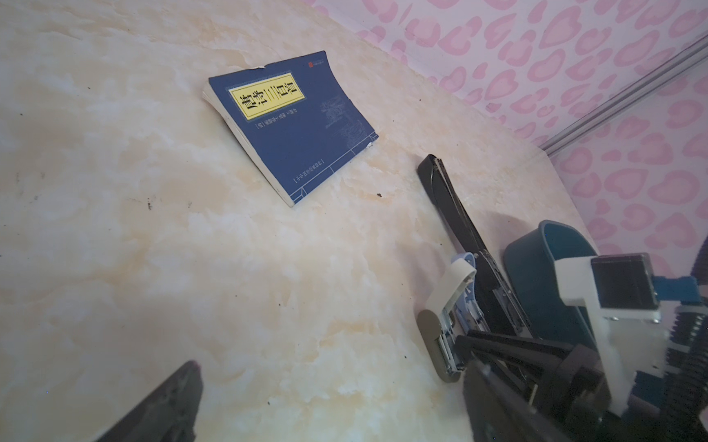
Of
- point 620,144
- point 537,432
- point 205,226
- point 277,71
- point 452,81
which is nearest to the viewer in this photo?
point 537,432

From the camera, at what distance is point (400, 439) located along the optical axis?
0.727 feet

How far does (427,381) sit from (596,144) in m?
0.850

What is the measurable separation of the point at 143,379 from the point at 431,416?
22.6 centimetres

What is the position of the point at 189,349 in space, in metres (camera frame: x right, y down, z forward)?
(-0.106, 0.077, 0.167)

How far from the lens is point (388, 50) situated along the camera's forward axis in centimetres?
58.7

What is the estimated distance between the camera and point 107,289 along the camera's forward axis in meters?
0.156

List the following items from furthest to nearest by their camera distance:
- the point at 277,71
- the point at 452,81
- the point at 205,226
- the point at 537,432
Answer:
the point at 452,81 → the point at 277,71 → the point at 205,226 → the point at 537,432

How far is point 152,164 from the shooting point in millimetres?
203

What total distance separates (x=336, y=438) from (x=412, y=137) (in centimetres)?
38.9

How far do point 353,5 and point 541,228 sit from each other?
0.474 m

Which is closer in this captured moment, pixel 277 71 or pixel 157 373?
pixel 157 373

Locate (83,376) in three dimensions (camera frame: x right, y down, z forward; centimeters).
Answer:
(-14.6, 7.9, 13.5)

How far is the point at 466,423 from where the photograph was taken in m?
0.264

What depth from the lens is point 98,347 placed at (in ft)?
0.469

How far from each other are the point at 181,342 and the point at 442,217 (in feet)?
1.101

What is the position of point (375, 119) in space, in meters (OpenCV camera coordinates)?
(0.030, -0.142, 0.416)

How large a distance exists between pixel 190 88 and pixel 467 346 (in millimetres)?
349

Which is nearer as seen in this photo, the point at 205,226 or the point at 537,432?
the point at 537,432

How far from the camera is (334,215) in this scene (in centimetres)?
28.6

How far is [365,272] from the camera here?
27.6 cm

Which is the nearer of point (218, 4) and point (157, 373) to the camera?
point (157, 373)

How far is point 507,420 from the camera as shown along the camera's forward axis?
0.247 ft
